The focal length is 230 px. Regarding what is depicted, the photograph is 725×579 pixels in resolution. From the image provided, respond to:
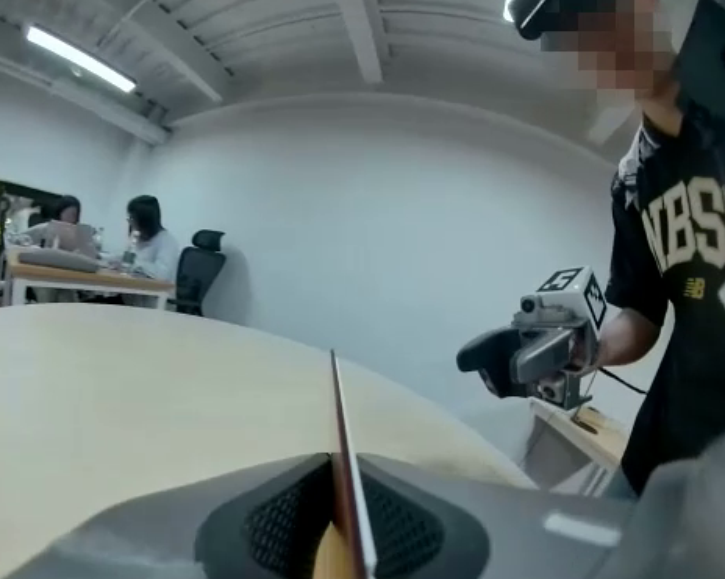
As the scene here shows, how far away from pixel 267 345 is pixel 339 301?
1.034 metres

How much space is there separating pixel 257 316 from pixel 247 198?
1009 mm

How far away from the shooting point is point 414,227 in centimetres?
159.4

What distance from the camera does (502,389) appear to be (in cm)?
25.8

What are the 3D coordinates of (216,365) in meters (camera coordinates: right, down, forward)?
(-0.246, 0.124, 0.337)

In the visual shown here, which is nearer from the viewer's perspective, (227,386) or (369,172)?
(227,386)

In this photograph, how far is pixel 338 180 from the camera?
172.5cm

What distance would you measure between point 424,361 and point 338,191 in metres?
1.327

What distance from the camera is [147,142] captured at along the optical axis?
2.236 metres

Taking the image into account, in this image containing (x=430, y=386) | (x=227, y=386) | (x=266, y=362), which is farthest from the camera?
(x=430, y=386)

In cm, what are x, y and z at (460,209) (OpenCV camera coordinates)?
(65.2, -54.1, 156.5)

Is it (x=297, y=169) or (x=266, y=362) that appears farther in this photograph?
(x=297, y=169)

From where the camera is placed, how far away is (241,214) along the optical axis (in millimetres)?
1825

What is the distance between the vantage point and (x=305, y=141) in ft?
5.988

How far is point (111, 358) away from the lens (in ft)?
0.709

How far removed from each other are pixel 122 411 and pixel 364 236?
1587mm

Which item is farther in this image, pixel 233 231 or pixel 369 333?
pixel 233 231

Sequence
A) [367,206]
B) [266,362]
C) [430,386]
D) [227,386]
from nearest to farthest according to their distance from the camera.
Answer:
[227,386], [266,362], [430,386], [367,206]

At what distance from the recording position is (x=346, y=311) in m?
1.580

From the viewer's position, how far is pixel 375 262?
1599 millimetres

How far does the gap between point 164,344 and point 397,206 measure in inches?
61.81

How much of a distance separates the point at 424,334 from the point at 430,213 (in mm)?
805

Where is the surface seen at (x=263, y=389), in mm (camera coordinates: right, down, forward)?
(-153, 153, 322)
